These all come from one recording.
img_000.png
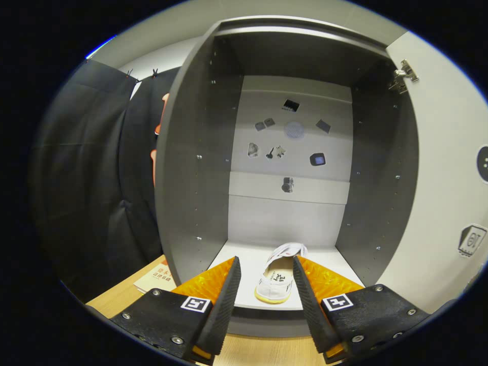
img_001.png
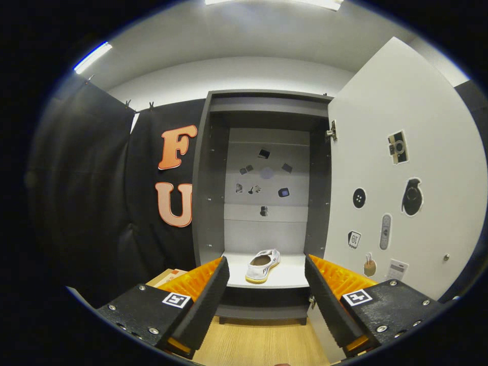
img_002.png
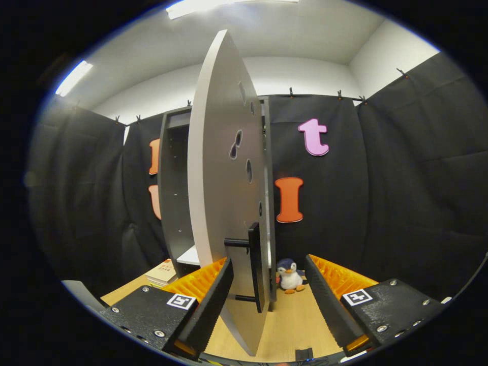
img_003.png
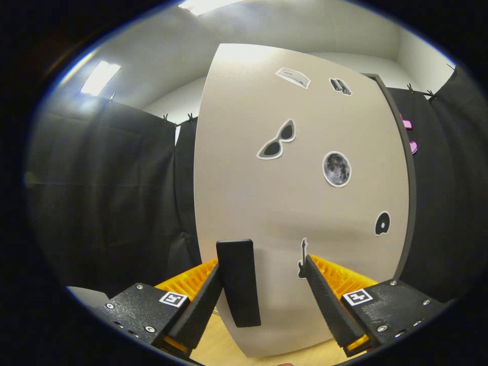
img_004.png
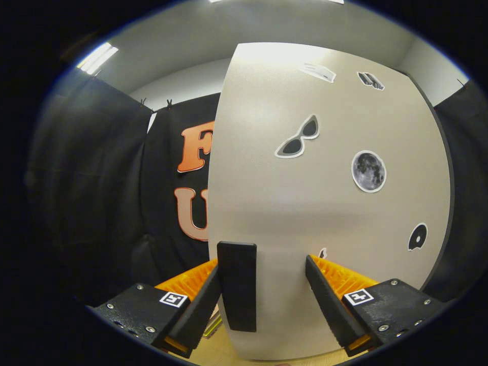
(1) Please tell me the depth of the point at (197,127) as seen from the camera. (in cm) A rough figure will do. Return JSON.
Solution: {"result_cm": 92}
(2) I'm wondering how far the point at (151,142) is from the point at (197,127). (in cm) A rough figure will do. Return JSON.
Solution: {"result_cm": 38}
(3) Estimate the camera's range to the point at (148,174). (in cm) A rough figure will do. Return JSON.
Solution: {"result_cm": 95}
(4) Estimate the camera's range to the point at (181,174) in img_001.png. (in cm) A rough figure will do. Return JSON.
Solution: {"result_cm": 92}
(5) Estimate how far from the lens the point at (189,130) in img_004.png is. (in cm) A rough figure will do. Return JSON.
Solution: {"result_cm": 94}
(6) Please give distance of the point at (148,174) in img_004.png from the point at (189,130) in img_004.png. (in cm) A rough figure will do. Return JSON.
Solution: {"result_cm": 41}
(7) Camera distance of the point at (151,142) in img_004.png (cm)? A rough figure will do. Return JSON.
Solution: {"result_cm": 100}
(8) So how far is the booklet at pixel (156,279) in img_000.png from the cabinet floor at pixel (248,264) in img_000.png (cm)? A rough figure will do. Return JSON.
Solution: {"result_cm": 40}
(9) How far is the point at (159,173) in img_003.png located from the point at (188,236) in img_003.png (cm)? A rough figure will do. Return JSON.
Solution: {"result_cm": 53}
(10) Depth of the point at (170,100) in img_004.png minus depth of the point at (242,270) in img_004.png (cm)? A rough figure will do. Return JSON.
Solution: {"result_cm": 101}
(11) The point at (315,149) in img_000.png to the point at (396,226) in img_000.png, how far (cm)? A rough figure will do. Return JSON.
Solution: {"result_cm": 31}
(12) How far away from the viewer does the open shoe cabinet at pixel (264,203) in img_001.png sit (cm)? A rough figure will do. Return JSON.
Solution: {"result_cm": 65}
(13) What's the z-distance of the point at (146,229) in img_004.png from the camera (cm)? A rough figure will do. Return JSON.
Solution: {"result_cm": 87}
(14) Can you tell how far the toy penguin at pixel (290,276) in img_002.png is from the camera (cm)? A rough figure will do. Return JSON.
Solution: {"result_cm": 66}
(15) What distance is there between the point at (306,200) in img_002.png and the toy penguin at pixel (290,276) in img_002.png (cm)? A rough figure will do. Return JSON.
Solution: {"result_cm": 48}
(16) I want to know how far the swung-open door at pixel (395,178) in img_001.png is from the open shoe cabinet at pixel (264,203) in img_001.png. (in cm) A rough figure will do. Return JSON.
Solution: {"result_cm": 53}
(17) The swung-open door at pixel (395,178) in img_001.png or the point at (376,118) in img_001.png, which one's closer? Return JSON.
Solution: {"result": "swung-open door at pixel (395,178) in img_001.png"}
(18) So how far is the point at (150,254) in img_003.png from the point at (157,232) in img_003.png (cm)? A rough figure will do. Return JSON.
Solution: {"result_cm": 17}
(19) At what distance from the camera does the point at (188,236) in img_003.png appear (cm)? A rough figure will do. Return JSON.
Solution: {"result_cm": 105}
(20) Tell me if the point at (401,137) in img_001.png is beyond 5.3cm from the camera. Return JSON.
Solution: {"result": true}
